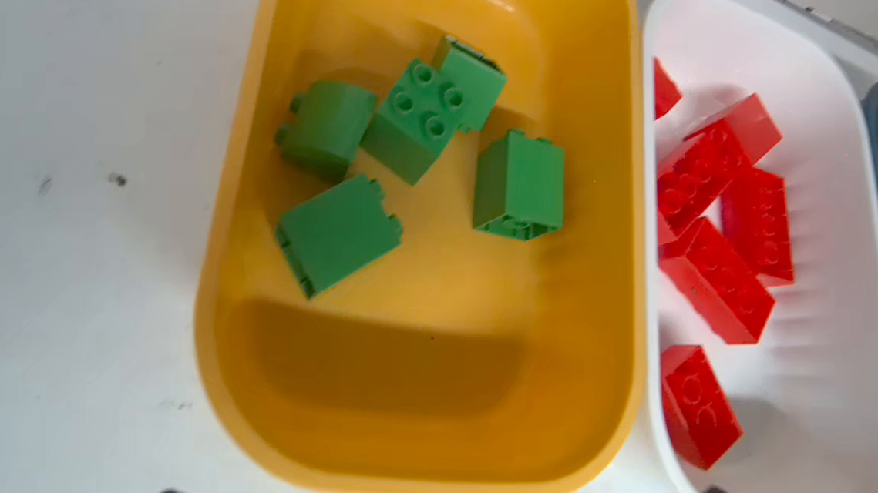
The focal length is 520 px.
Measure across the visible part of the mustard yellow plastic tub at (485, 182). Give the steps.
Actual size ≈ 16.4 cm
Endpoints: (231, 131), (644, 214)
Size in the image = sqrt((644 - 231)^2 + (214 - 131)^2) = 421 px
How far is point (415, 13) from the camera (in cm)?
27.5
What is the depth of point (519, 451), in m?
0.208
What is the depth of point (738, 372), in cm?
30.6
